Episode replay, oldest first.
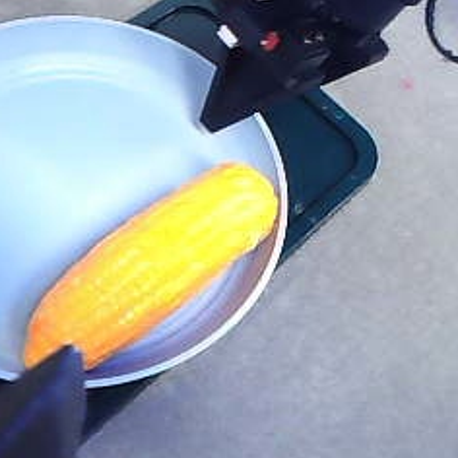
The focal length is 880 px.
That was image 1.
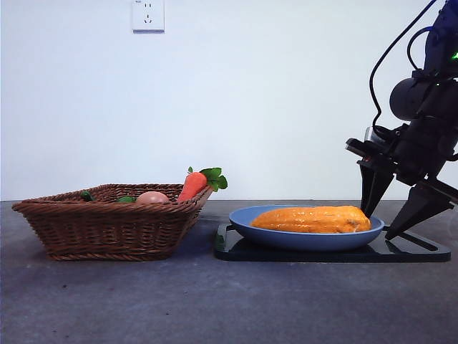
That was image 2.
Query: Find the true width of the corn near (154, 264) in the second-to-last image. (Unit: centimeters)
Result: 4.6 cm.
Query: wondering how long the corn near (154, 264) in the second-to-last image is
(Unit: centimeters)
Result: 13.7 cm.
